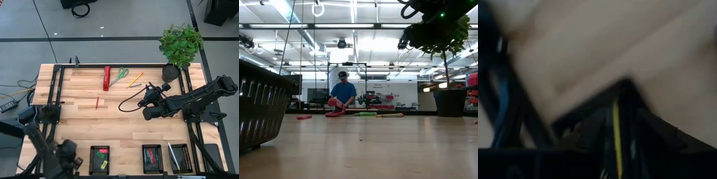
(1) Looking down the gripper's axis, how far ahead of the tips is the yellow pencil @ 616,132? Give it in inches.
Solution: 3.8 in.
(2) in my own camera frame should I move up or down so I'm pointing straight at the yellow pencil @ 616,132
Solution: Down.
